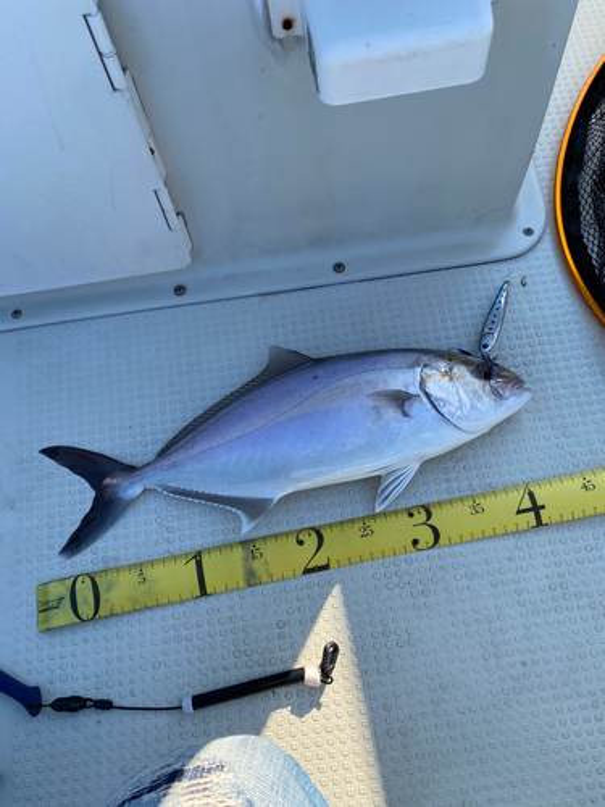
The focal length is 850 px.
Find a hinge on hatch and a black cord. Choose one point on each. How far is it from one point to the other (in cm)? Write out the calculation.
Hinge on hatch: at (105, 50), depth ≈ 69.6 cm
Black cord: at (97, 704), depth ≈ 81.2 cm
Difference in the image plane ≈ 57.5 cm
Depth difference = 81.2 − 69.6 = 11.6 cm
Straight-line distance = √(difference in the image plane² + depth difference²) = √(57.5² + 11.6²) = 58.7 cm
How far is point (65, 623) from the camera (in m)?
0.839
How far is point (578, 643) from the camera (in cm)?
82.4
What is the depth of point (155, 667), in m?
0.829
